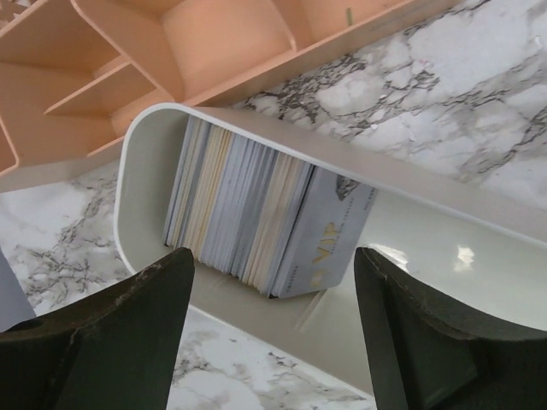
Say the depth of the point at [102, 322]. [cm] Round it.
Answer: 8 cm.
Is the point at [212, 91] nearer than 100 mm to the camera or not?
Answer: No.
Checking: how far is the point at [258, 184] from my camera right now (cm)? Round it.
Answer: 20 cm.
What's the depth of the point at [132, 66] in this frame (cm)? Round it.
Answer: 21 cm.
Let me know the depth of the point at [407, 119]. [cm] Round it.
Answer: 21 cm.
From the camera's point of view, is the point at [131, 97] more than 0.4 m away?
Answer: No.
